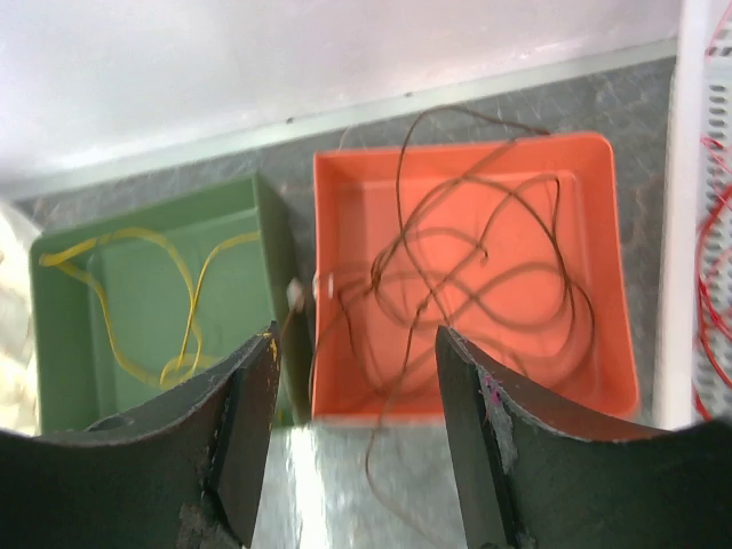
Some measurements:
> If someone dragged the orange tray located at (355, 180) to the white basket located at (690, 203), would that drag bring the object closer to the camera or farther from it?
closer
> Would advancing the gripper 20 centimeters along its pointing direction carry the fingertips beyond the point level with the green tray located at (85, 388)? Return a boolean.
true
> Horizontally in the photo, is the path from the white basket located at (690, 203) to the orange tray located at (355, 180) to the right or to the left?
left
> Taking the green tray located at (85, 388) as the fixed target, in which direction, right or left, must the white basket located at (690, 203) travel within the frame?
left
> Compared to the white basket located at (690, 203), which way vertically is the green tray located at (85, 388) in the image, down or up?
down
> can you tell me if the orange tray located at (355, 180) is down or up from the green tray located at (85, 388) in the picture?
up
